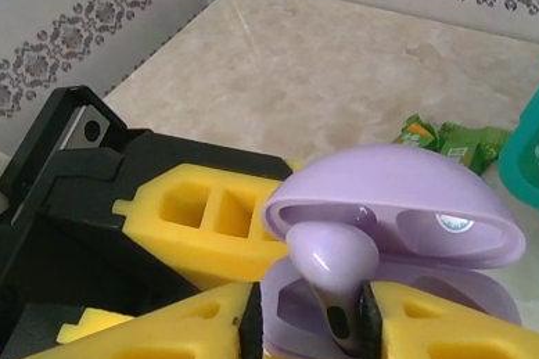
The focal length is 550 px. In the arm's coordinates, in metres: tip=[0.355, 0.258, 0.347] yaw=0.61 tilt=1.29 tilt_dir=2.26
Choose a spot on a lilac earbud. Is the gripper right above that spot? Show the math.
Lilac earbud: pixel (333, 258)
Spot straight below the gripper: (318, 320)
Gap right in the picture ≈ 0.005 m
Gap up in the picture ≈ 0.006 m
Picture right, in the arm's axes = (cos(yaw), sin(yaw)) = (cos(0.61), sin(0.61)) = (0.820, 0.573)
Picture up, in the arm's axes = (-sin(yaw), cos(yaw)) = (-0.573, 0.820)
Move = gap right × picture right + gap up × picture up = 0.005 × (0.820, 0.573) + 0.006 × (-0.573, 0.820) = (0.001, 0.008) m
Goal = tip + move = (0.355, 0.258) + (0.001, 0.008) = (0.356, 0.266) m
Distance to move = √(0.001² + 0.008²) = 0.008 m
Lined up (within 0.02 m)? 0.008 < 0.02, so yes
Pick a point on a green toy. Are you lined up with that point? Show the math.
Green toy: pixel (448, 140)
Spot straight below the gripper: (318, 320)
Gap right in the picture ≈ 0.050 m
Gap up in the picture ≈ 0.313 m
Picture right, in the arm's axes = (cos(yaw), sin(yaw)) = (cos(0.61), sin(0.61)) = (0.820, 0.573)
Picture up, in the arm's axes = (-sin(yaw), cos(yaw)) = (-0.573, 0.820)
Move = gap right × picture right + gap up × picture up = 0.050 × (0.820, 0.573) + 0.313 × (-0.573, 0.820) = (-0.138, 0.285) m
Goal = tip + move = (0.355, 0.258) + (-0.138, 0.285) = (0.217, 0.543) m
Distance to move = √((-0.138)² + 0.285²) = 0.317 m
Lined up (within 0.02 m)? 0.317 ≥ 0.02, so no
